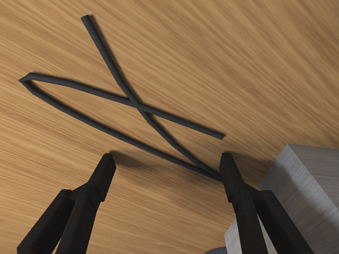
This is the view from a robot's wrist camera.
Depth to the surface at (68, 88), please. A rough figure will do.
5 in

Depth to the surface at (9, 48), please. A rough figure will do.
4 in

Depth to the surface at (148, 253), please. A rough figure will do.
12 in

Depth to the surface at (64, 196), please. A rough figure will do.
5 in

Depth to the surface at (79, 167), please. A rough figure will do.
7 in

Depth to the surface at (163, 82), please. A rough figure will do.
5 in

